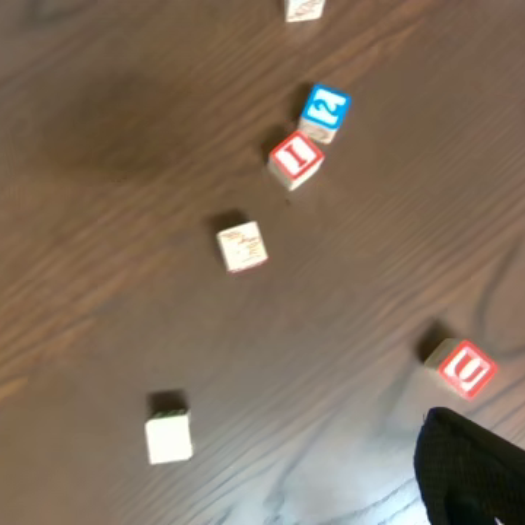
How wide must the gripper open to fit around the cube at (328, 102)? 31 mm
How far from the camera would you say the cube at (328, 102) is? 362 mm
